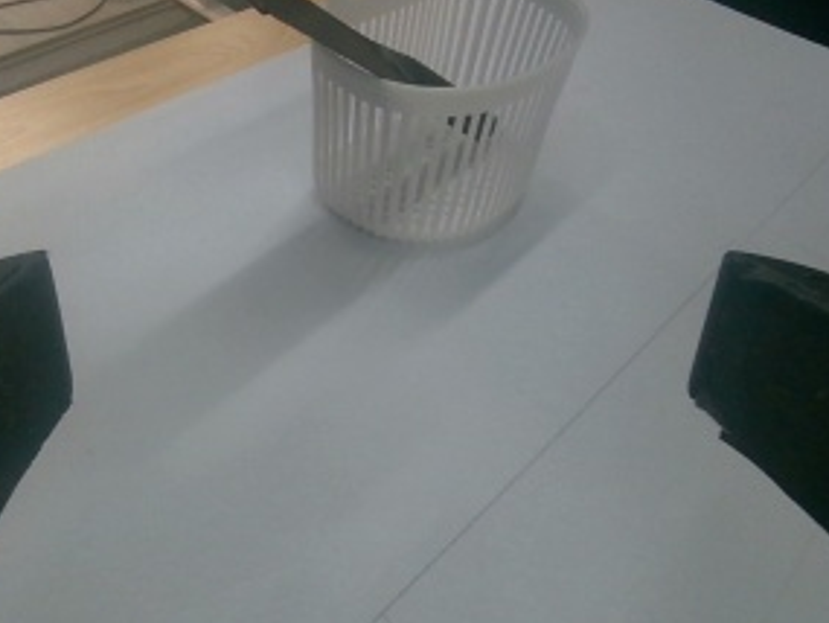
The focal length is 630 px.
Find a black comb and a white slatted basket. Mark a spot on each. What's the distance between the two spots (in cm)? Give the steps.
Black comb: pixel (344, 30), depth ≈ 24.4 cm
White slatted basket: pixel (449, 114), depth ≈ 25.2 cm
Gap across the image ≈ 5.2 cm
Depth gap = 25.2 - 24.4 = 0.8 cm
Straight-line distance = √(gap across the image² + depth gap²) = √(5.2² + 0.8²) = 5.3 cm
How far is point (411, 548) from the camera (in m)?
0.228
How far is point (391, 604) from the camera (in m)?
0.216
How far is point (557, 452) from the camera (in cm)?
25.5
